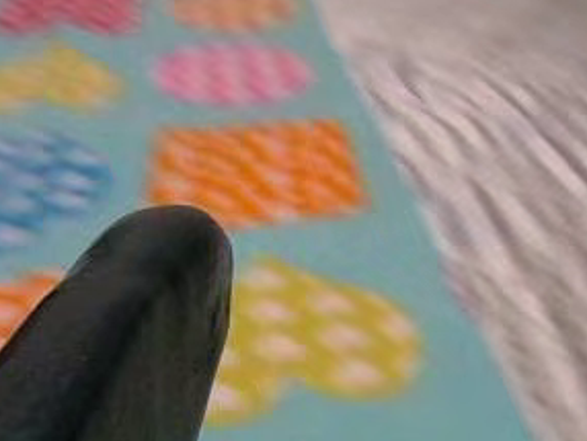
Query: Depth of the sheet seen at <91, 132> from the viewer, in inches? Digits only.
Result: 24.3
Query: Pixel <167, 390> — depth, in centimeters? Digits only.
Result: 8.4
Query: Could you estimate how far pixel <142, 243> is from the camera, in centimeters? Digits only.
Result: 9.1
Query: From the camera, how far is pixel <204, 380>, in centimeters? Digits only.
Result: 9.8
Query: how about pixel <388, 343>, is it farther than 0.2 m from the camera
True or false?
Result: True
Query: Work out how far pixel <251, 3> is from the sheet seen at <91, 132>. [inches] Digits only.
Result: 12.1
